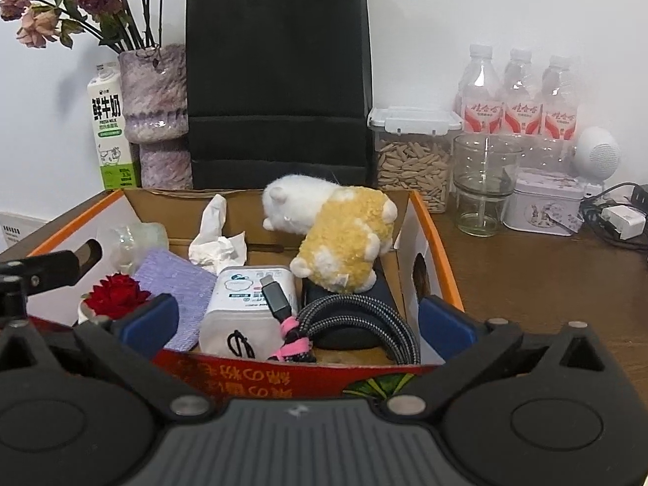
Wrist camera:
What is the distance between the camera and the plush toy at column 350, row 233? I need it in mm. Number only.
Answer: 256
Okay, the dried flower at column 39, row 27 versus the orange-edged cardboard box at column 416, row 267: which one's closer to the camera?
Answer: orange-edged cardboard box
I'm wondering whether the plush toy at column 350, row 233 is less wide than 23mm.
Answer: No
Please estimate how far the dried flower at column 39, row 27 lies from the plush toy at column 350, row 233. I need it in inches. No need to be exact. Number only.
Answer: 21
